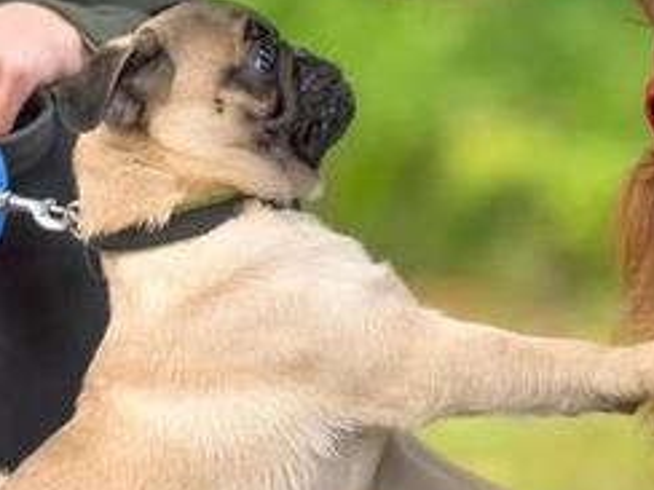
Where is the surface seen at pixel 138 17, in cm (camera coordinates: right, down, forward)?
(-22, -27, 725)

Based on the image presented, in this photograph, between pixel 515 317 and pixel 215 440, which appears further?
pixel 515 317

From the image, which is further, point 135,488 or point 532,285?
point 532,285

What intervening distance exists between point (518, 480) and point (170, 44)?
491 cm

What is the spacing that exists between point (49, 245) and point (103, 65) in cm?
64

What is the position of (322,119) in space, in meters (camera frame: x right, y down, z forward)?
(0.00, -0.14, 6.72)

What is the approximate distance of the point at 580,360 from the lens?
6264 mm

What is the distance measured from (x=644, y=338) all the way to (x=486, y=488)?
73 cm

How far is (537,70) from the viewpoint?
1425 centimetres

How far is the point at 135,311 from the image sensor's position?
662cm

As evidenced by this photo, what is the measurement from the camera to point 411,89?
46.3 feet

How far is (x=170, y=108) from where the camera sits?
6.66m

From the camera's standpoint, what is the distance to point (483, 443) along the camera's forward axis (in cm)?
1223

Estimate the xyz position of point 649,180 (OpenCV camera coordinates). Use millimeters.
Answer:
(329, -66, 6219)

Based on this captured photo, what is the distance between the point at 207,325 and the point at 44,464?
0.75ft

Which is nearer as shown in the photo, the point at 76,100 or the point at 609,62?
the point at 76,100

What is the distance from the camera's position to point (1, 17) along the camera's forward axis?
6.80m

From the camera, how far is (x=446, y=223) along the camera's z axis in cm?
1426

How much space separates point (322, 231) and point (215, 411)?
11.9 inches

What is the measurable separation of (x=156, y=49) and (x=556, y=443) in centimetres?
556

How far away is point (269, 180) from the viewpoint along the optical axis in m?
6.68
